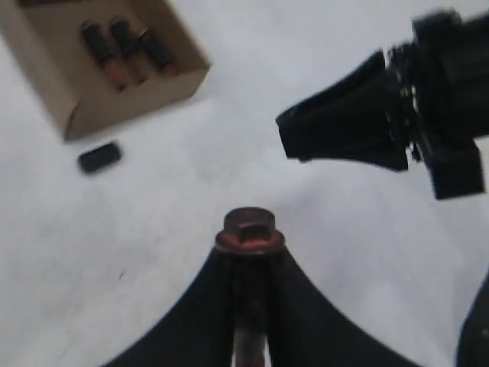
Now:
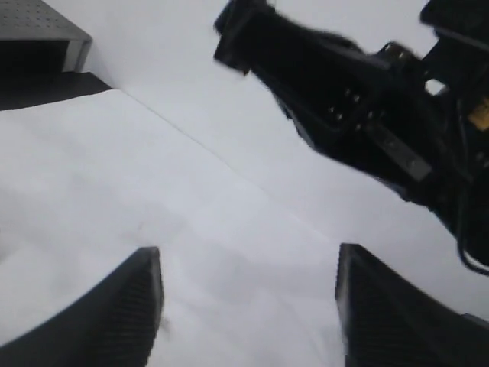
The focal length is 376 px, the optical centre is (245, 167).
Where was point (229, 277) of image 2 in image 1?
[331, 216]
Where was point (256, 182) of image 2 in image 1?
hidden
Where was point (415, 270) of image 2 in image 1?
out of view
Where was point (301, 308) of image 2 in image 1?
[395, 266]
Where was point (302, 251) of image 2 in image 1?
[408, 215]
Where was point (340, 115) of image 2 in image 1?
moved
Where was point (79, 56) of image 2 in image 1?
out of view
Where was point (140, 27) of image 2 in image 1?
out of view
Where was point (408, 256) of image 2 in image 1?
out of view
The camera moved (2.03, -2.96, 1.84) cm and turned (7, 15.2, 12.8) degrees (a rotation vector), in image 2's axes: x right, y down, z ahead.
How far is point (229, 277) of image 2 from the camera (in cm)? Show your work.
In image 1: (331, 216)
Lens distortion: small
Without the rotation = (331, 216) rotated by (-7, -15.2, -12.8) degrees = (245, 252)
Disparity in y = 252 - 277 = -25 px
Pixels from centre = 252 - 167 = 85 px
Depth = (focal length * move down - pixels from centre * move ahead) / disparity = (376 * (-2.96) - 85 * 1.84) / (-25) = (-1112.96 - 156.4) / (-25) = -1269.36 / (-25) = 50.8 cm
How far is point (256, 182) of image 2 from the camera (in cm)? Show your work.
In image 1: hidden, so can't triangulate
Depth by eye ≈ 68.1 cm
